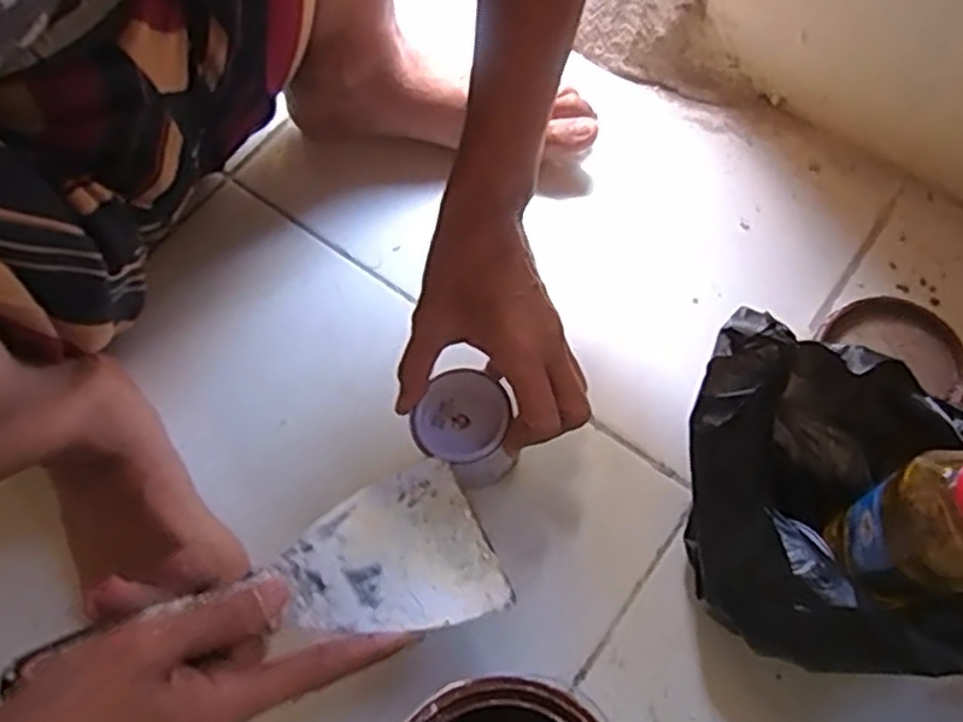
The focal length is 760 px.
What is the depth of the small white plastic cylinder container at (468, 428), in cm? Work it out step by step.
Edges: (464, 367), (464, 488)
Physical span ≈ 6.9 cm
Span in the image = 488 - 367 = 121 px
Distance from the camera = focal length * physical span / span in the image = 760 * 6.9 / 121 = 43.3 cm
